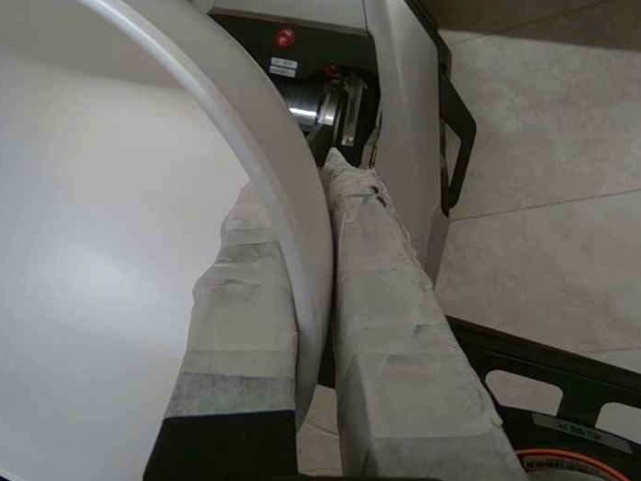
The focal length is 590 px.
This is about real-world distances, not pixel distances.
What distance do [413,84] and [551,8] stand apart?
30.6 centimetres

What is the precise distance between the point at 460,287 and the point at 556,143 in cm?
34.2

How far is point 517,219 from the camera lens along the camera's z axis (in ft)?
3.741

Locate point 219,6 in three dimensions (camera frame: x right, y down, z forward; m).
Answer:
(-0.150, -0.348, 0.850)

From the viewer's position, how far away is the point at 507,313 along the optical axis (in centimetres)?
123.6

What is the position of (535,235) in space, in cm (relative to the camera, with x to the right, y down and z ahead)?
(39.9, -1.1, 114.6)

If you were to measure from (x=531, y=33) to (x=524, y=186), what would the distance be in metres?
0.270

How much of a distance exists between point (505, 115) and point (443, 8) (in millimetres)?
215

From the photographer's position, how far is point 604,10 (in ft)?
3.115

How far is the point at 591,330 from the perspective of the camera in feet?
3.957

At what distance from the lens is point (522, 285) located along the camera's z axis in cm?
120.0

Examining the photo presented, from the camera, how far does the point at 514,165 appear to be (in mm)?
1094

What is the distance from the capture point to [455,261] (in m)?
1.209

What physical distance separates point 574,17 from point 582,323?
0.578 m

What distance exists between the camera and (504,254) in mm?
1179

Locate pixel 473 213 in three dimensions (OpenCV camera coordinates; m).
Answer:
(0.288, -0.053, 1.155)

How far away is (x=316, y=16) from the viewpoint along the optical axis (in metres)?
0.827

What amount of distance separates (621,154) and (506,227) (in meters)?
0.228
